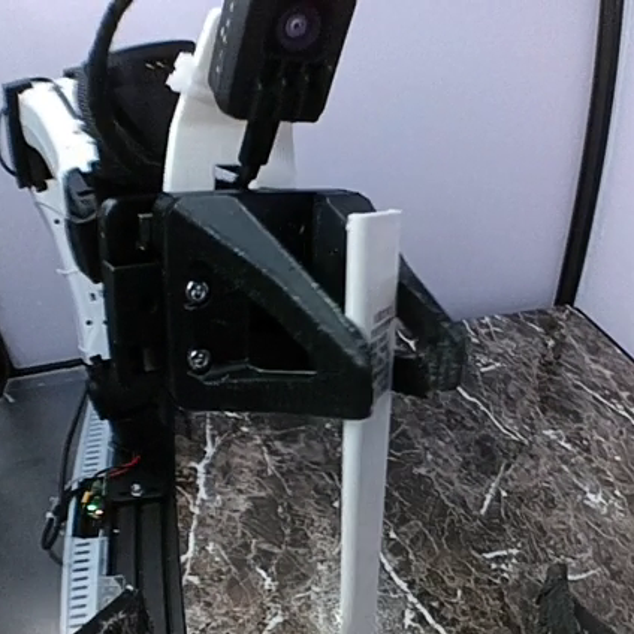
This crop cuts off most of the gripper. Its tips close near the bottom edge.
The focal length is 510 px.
What move in the gripper's own frame would carry the fingertips to the white strip seen at [371, 235]?
=> 7 millimetres right, 64 millimetres up and 52 millimetres forward
